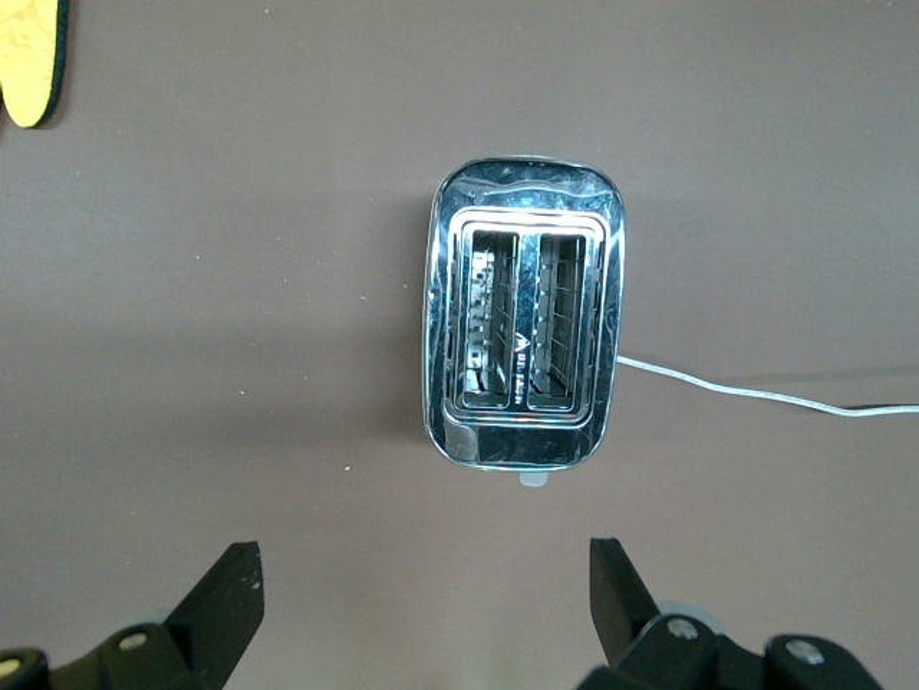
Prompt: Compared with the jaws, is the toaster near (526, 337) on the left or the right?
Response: right

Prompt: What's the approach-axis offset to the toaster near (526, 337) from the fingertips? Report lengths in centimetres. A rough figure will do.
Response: 28

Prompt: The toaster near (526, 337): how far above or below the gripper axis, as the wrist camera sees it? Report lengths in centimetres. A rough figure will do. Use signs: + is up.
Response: +4

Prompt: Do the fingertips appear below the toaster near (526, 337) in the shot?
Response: yes

